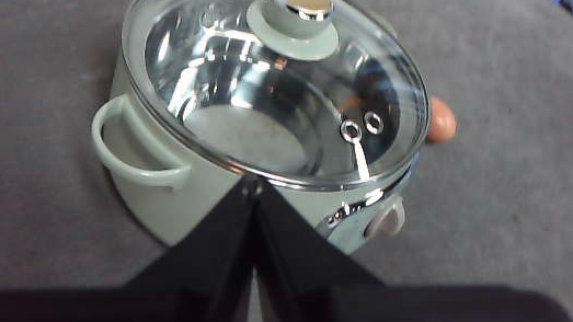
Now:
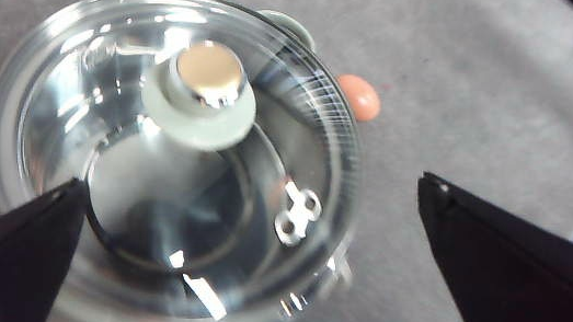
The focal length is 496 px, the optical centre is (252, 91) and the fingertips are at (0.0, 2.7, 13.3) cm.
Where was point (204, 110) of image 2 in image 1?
[296, 25]
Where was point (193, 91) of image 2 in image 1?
[291, 6]
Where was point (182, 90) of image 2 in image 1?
[282, 4]
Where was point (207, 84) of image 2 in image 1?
[302, 6]
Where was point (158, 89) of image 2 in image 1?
[261, 16]
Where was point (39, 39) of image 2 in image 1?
out of view
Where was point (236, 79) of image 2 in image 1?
[324, 9]
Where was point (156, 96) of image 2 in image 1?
[259, 20]
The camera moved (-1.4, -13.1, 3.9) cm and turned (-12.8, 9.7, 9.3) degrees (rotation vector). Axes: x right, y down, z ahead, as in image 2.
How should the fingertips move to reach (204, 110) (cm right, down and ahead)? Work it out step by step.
Match in image 1: (296, 25)
Lens distortion: small
With the camera's turn undone = (296, 25) rotated by (12.8, -9.7, -9.3) degrees = (191, -93)
Disparity in y = -93 - 110 = -203 px
Pixels from centre = -93 - 91 = -184 px
Depth = (focal length * move down - pixels from centre * move ahead) / disparity = (496 * (-13.1) - (-184) * 3.9) / (-203) = (-6497.6 - (-717.6)) / (-203) = -5780 / (-203) = 28.5 cm
Right of the camera = (x - centre x) * depth / focal length = (204 - 252) * 28.5 / 496 = -2.8 cm
Down from the camera = (y - centre y) * depth / focal length = (110 - 91) * 28.5 / 496 = 1.1 cm
From the fingertips = (right, down, depth) - fingertips = (-2.8, 1.1, 28.5) - (0.0, 2.7, 13.3) = (-2.8, -1.6, 15.2) cm
Between the fingers? no
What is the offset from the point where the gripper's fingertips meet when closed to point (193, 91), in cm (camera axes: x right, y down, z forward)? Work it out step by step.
Match in image 1: (291, 6)
Lens distortion: small
With the camera's turn undone = (291, 6) rotated by (12.8, -9.7, -9.3) degrees = (182, -114)
Disparity in y = -114 - 91 = -205 px
Pixels from centre = -114 - 91 = -205 px
Depth = (focal length * move down - pixels from centre * move ahead) / disparity = (496 * (-13.1) - (-205) * 3.9) / (-205) = (-6497.6 - (-799.5)) / (-205) = -5698.1 / (-205) = 27.8 cm
Right of the camera = (x - centre x) * depth / focal length = (193 - 252) * 27.8 / 496 = -3.3 cm
Down from the camera = (y - centre y) * depth / focal length = (91 - 91) * 27.8 / 496 = 0.0 cm
From the fingertips = (right, down, depth) - fingertips = (-3.3, 0.0, 27.8) - (0.0, 2.7, 13.3) = (-3.3, -2.7, 14.5) cm
Between the fingers? no
